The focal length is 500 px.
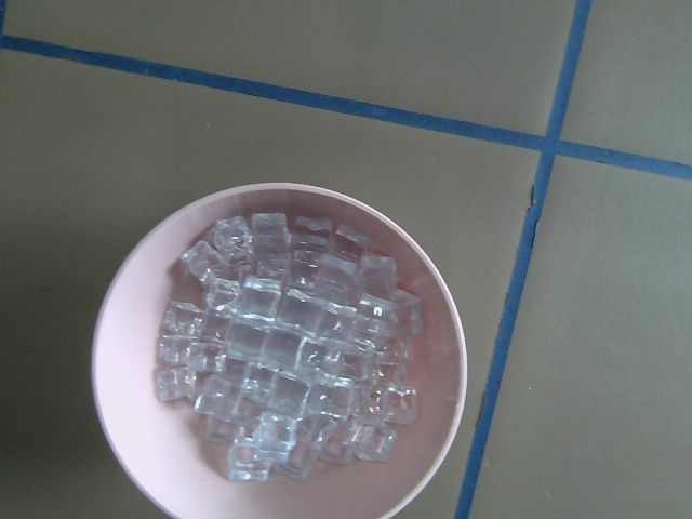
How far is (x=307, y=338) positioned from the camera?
0.311 m

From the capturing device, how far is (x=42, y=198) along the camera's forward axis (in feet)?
1.202

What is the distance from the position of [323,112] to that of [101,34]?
0.169m

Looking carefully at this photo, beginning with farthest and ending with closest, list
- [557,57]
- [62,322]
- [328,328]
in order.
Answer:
1. [62,322]
2. [557,57]
3. [328,328]

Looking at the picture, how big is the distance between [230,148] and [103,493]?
278 mm

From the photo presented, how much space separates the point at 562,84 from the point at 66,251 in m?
0.374

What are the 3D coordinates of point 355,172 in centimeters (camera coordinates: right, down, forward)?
(0.6, -6.1, 35.4)

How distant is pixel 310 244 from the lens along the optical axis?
313 millimetres

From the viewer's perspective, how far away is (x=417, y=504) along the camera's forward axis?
1.204 feet

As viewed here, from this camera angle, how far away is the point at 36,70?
1.178 feet

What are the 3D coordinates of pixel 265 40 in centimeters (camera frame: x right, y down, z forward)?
(-5.7, -15.3, 35.1)

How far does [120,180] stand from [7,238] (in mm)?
98

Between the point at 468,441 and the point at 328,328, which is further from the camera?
the point at 468,441

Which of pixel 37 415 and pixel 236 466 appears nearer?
pixel 236 466

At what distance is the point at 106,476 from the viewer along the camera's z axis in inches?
14.92

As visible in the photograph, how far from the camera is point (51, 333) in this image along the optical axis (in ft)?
1.225

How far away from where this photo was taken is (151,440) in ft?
0.987

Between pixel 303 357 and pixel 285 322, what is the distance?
2.4cm

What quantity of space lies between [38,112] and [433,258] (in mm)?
304

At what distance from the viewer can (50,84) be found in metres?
0.360

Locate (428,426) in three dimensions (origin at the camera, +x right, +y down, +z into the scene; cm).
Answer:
(4.7, 9.8, 29.0)

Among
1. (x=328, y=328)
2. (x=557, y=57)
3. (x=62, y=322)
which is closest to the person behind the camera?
(x=328, y=328)

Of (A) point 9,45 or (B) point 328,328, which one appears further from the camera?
(A) point 9,45
